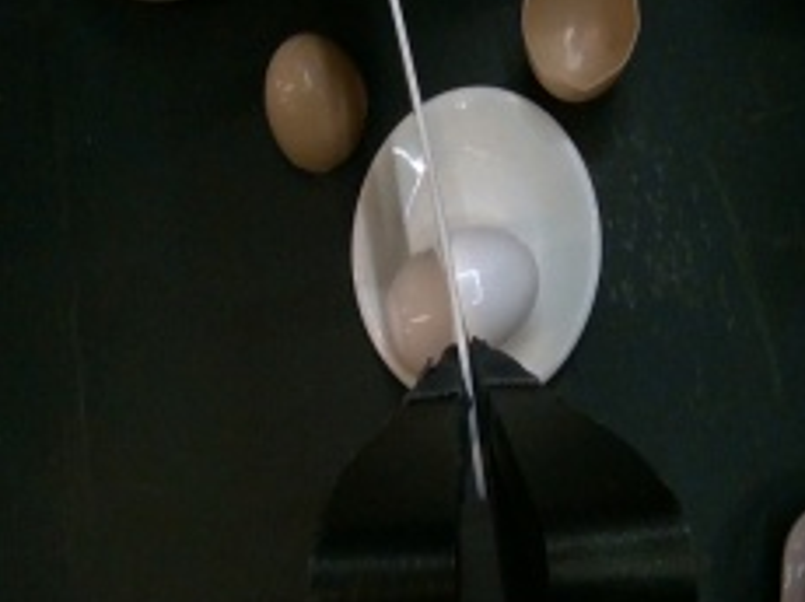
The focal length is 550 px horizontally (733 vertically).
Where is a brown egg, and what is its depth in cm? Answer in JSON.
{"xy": [313, 103], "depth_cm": 22.6}
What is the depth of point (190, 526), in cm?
23.4
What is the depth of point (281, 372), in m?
0.238
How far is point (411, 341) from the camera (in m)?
0.205
